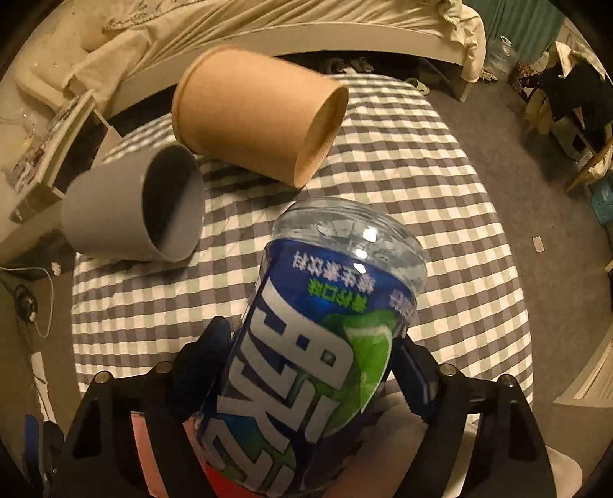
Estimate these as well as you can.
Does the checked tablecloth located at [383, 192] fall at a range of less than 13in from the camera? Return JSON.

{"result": true}

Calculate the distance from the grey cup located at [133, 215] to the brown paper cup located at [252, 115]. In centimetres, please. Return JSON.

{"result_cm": 8}

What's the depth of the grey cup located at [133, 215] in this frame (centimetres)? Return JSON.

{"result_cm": 9}

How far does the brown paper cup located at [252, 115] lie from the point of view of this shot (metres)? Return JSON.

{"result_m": 0.10}

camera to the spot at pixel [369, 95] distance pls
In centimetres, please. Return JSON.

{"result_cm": 19}

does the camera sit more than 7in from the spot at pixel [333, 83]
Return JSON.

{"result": false}

